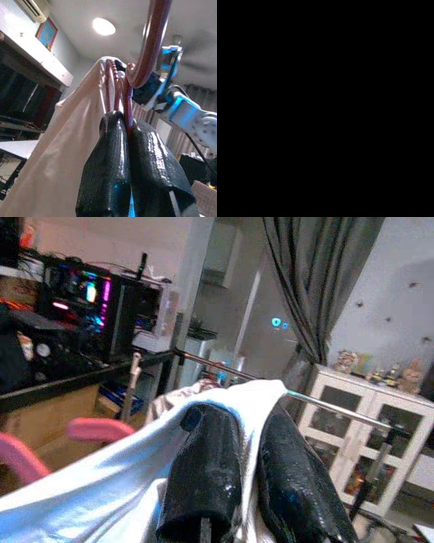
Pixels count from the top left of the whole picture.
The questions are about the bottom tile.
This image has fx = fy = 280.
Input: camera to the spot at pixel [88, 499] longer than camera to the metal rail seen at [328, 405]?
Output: no
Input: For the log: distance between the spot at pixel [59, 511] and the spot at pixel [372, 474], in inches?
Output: 38.7 in
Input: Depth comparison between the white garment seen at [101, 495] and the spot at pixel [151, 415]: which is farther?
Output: the spot at pixel [151, 415]
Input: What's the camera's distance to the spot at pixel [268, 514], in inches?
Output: 2.4 in
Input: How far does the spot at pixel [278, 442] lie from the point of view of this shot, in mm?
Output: 67 mm
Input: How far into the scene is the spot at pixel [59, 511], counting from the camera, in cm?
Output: 9.8 cm
